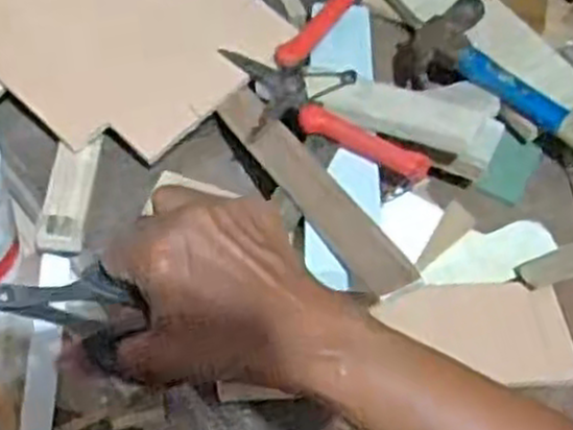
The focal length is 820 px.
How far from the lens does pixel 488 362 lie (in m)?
0.581

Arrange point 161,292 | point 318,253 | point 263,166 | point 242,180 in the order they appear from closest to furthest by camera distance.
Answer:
point 161,292 → point 318,253 → point 263,166 → point 242,180

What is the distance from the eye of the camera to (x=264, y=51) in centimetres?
63.7

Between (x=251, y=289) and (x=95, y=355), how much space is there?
0.076 meters

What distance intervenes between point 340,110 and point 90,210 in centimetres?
19.5

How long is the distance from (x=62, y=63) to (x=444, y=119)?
0.955 feet

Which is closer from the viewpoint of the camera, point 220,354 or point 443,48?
point 220,354

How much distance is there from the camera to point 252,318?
33.2 centimetres

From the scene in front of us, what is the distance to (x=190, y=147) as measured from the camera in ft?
2.121

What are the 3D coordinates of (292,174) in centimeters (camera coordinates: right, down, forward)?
(0.4, -2.7, 55.5)

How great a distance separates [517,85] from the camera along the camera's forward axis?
0.658m

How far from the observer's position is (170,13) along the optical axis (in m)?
0.652

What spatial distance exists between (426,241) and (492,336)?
0.080m

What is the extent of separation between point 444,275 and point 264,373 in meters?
0.290

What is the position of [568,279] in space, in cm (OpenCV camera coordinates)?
(19.6, 4.5, 58.9)

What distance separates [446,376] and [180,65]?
375 mm

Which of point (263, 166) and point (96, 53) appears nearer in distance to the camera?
point (263, 166)

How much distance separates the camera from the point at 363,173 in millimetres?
578

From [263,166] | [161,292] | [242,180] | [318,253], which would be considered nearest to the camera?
[161,292]

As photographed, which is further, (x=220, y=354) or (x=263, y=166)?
(x=263, y=166)

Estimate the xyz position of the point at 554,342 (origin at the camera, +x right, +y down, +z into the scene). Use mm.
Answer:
(180, 87, 565)

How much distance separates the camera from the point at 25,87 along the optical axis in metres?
0.624

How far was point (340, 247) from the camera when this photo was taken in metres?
0.513
